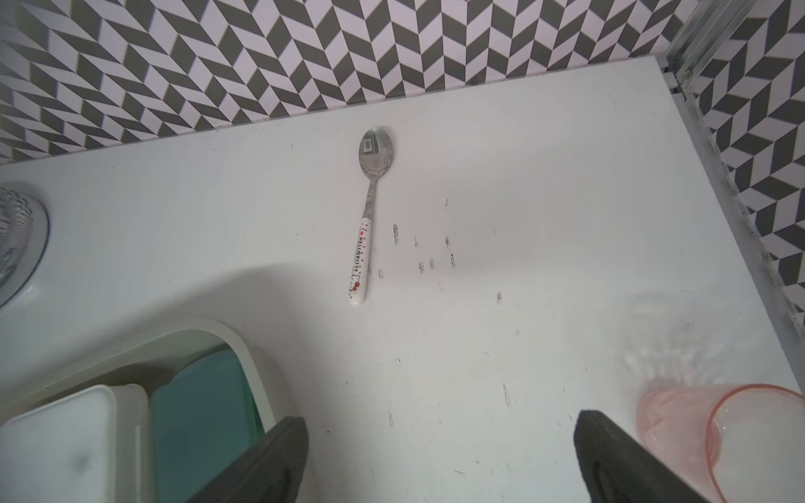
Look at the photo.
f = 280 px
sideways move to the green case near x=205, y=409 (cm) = left 16.0
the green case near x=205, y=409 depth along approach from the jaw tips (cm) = 7.5
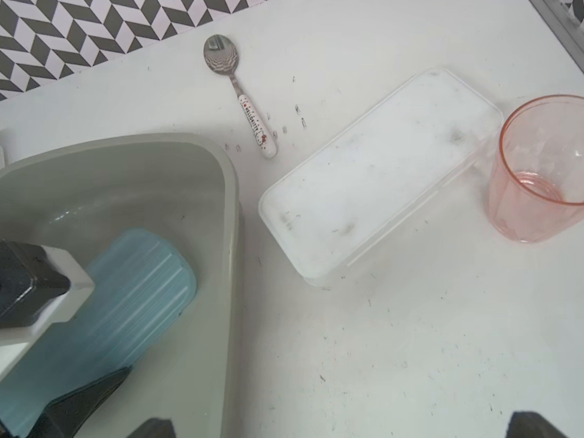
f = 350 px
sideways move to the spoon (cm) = left 8.0
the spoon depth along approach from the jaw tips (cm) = 32.5
